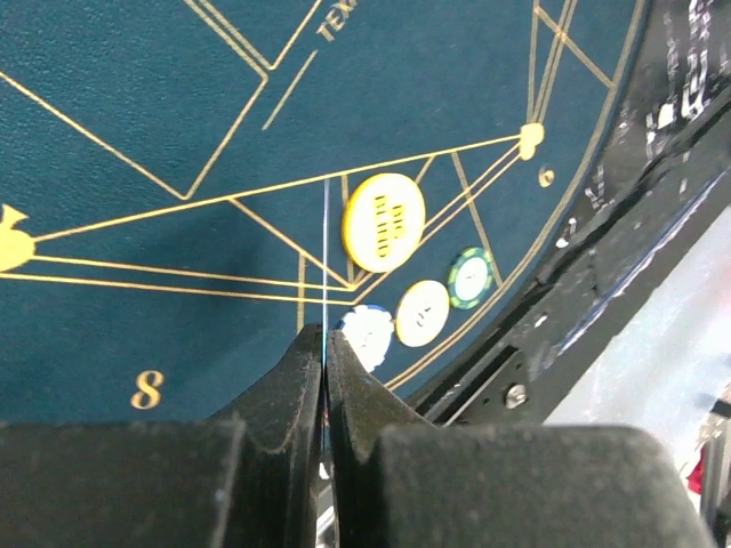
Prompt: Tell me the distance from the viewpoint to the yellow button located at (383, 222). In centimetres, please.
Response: About 25.0 cm.

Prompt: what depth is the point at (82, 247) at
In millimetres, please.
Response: About 167 mm.

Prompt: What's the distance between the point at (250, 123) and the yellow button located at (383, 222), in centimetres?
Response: About 8.4 cm.

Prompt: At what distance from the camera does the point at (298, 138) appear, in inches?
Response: About 8.4 in.

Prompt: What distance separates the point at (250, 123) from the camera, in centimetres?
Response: About 19.6 cm.

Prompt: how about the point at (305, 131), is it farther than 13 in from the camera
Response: No.

